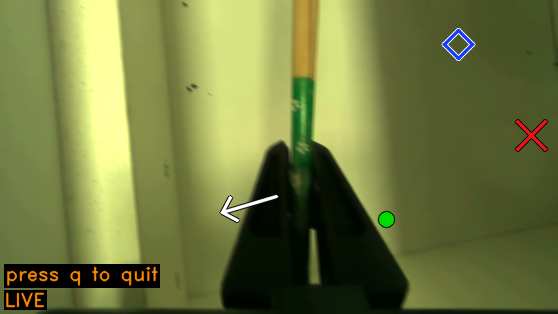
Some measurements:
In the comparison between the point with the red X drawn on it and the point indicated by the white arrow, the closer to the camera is the point indicated by the white arrow.
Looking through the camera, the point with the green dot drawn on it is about 9.4 inches away.
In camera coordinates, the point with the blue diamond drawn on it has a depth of 10.0 inches.
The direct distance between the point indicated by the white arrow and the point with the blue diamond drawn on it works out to 9.9 inches.
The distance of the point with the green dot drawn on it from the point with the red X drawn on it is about 6.5 inches.
